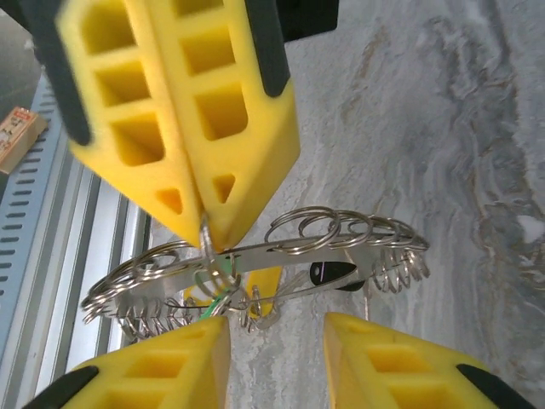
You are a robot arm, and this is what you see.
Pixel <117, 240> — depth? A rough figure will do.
27 cm
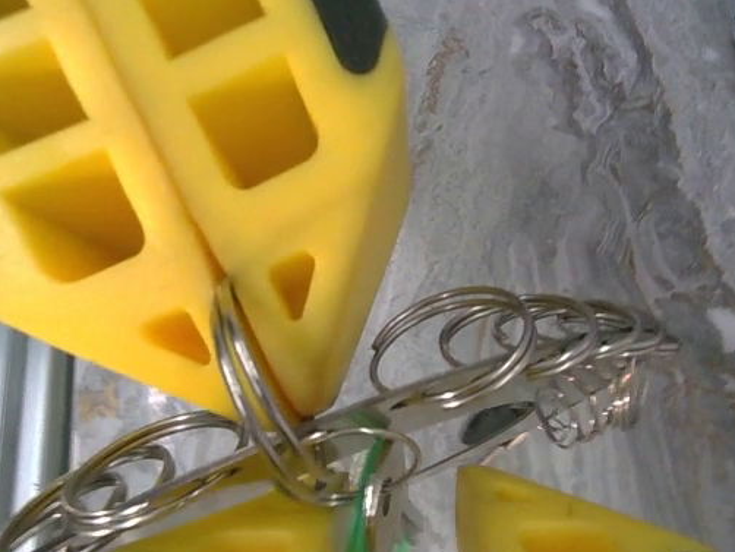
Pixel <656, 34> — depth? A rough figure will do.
34 cm
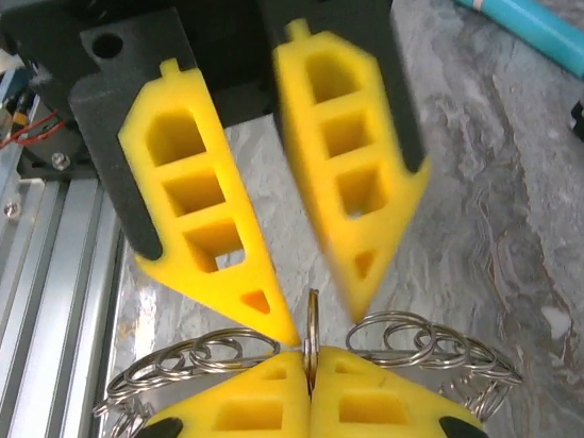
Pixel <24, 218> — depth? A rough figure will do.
32 cm
